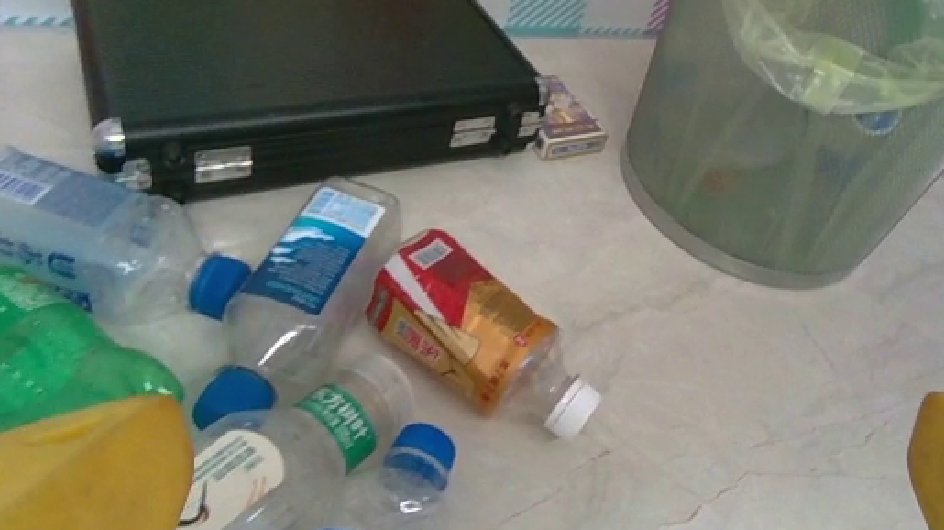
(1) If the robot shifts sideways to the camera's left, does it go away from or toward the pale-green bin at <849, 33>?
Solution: away from
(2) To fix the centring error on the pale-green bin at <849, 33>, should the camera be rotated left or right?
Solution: right
